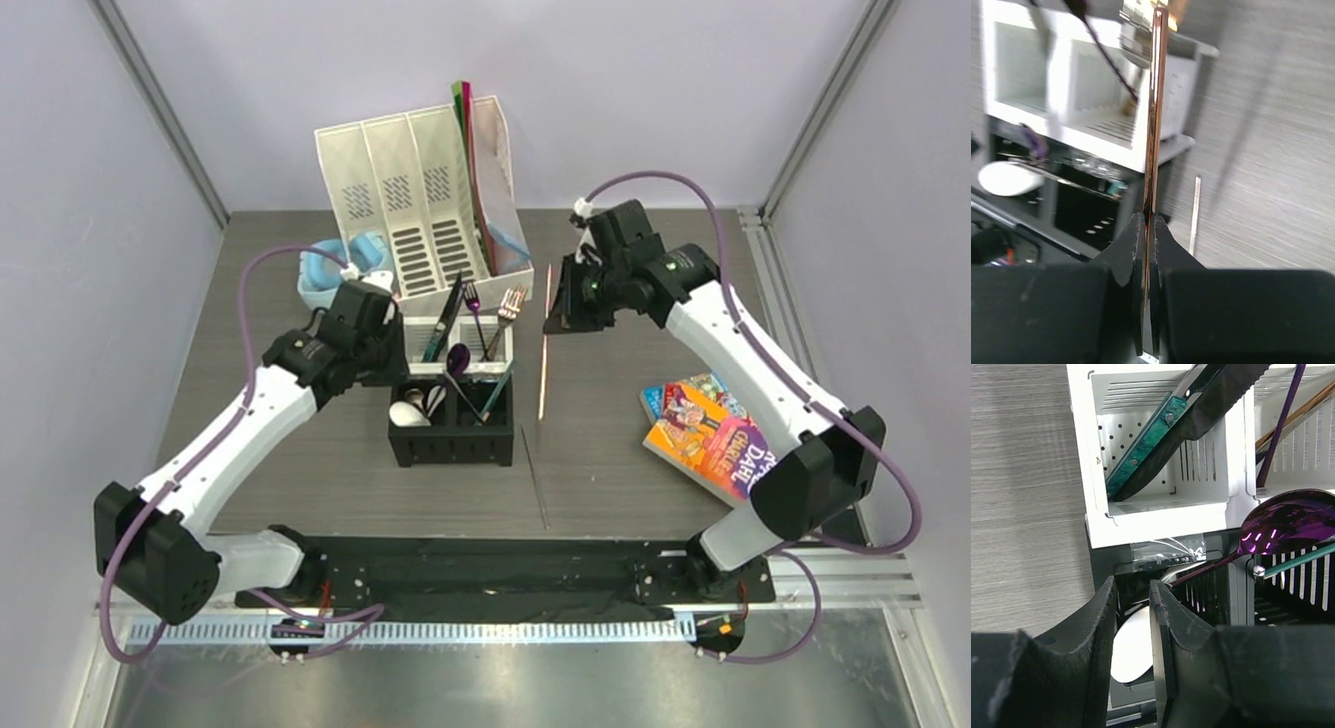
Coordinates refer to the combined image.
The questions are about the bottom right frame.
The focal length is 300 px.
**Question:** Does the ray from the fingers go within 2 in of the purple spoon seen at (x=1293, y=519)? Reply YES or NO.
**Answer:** NO

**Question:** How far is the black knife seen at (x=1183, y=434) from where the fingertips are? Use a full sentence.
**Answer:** Right now, the black knife seen at (x=1183, y=434) is 10.4 cm from the gripper tips.

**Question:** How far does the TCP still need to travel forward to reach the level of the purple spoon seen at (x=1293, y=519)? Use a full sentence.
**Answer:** Depth-wise, along the approach, the purple spoon seen at (x=1293, y=519) lies in front of the fingers by 2.4 cm.

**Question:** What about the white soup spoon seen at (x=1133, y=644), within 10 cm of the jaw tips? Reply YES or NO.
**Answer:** YES

